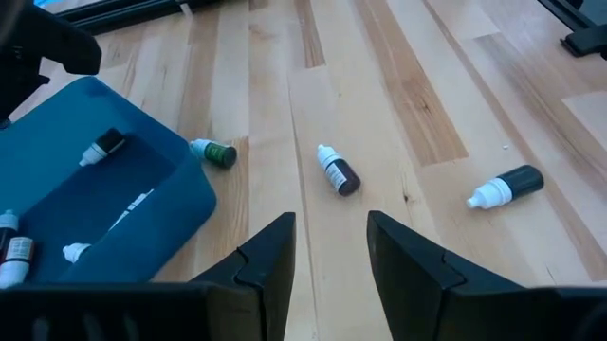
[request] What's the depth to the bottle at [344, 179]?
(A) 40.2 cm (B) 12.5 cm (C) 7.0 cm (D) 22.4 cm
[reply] (D)
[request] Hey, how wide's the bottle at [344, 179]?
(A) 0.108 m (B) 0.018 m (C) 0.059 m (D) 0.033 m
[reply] (B)
